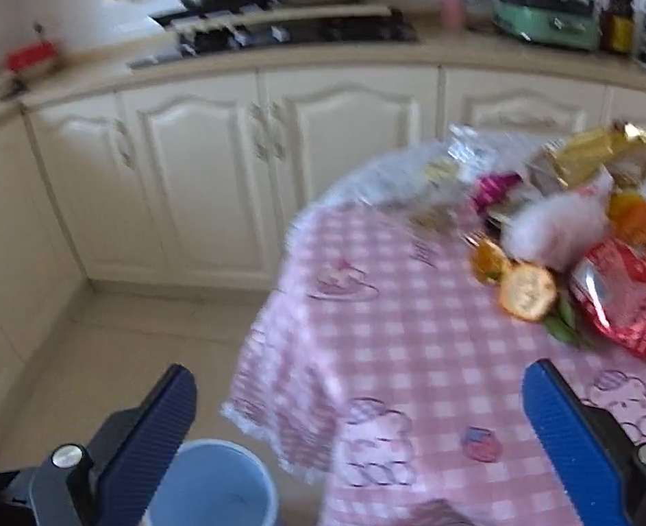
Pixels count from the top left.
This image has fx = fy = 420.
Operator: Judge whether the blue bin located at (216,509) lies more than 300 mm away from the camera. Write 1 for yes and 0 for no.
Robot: 1
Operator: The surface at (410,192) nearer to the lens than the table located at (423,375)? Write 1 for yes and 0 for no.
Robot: 0
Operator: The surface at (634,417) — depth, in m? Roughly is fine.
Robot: Roughly 0.22 m
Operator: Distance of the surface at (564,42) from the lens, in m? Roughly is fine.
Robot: Roughly 0.82 m
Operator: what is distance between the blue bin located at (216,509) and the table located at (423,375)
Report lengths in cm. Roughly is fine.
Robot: Roughly 74 cm
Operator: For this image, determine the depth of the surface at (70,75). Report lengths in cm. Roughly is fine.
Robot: Roughly 118 cm
